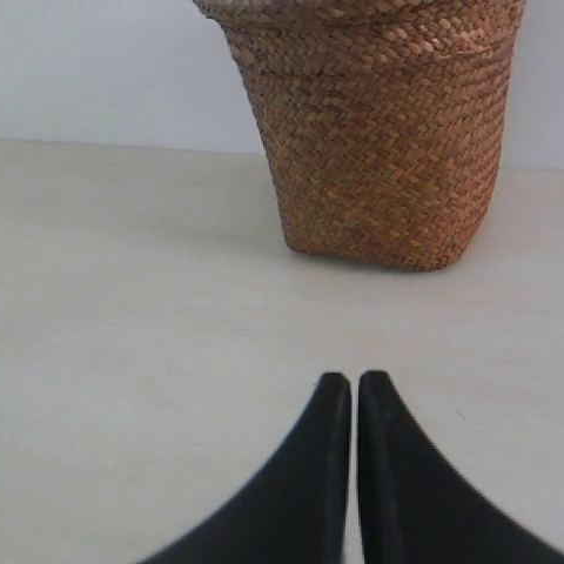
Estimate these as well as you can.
alignment offset from the gripper axis to the basket located at [381, 141] - Right by 1.9 centimeters; up by 0.7 centimeters.
the basket located at [381, 141] ahead of fingertips along the gripper's pointing direction - 30.7 centimeters.
